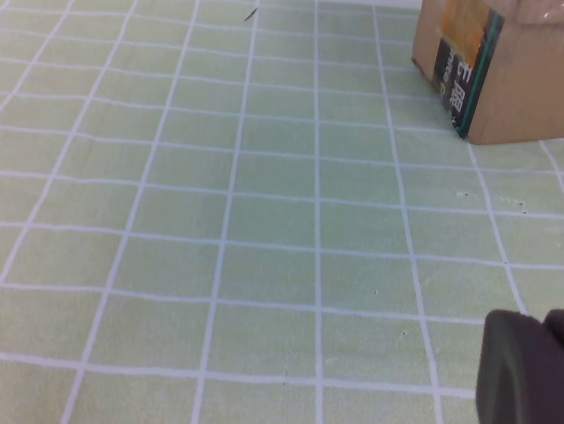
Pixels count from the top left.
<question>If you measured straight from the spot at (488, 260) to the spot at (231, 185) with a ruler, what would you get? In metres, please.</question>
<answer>Close to 0.138 m.</answer>
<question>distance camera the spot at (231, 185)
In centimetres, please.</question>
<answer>Depth: 35.1 cm.</answer>
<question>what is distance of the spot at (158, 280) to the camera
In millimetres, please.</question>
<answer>I'd say 296 mm.</answer>
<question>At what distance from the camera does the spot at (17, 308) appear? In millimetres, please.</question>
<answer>Somewhere near 281 mm.</answer>
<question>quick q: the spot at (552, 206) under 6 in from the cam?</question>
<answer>no</answer>
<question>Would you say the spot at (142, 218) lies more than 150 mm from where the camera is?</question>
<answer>yes</answer>
